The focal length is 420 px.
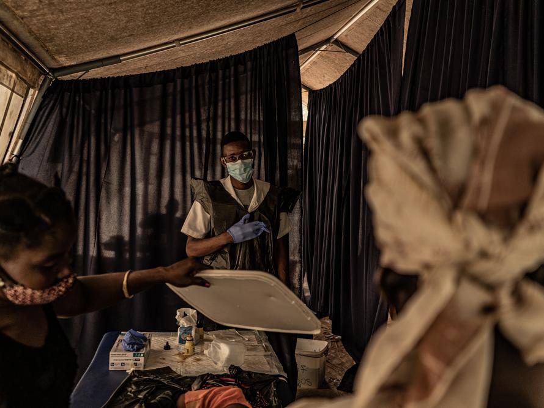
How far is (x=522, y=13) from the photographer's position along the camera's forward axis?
6.06 feet

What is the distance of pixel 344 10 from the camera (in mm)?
3668

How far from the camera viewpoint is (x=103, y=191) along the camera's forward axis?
400cm

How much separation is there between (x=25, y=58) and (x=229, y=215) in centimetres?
163

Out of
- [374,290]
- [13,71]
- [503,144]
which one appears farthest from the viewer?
[374,290]

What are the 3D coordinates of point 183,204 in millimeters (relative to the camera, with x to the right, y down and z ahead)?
(-828, 0, 3975)

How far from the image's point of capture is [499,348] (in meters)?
0.50

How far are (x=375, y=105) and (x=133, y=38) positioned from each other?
230cm

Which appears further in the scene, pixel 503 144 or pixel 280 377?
pixel 280 377

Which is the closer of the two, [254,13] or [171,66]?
[254,13]

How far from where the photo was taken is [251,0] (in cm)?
257

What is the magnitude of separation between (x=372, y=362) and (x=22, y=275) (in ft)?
3.19

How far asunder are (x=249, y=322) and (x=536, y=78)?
1.55m

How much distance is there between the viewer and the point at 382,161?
17.2 inches

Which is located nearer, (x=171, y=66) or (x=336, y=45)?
(x=171, y=66)

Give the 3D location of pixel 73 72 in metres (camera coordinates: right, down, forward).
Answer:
(-1.46, -0.97, 3.13)

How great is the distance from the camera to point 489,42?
81.2 inches

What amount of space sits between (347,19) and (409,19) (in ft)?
3.19

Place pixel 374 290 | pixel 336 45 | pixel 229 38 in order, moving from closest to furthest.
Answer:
pixel 229 38 < pixel 374 290 < pixel 336 45

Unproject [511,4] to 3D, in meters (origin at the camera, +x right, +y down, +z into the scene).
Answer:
(1.11, -0.93, 1.91)

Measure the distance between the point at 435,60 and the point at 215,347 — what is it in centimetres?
217

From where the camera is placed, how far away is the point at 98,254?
3938 mm

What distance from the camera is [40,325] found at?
1272 millimetres
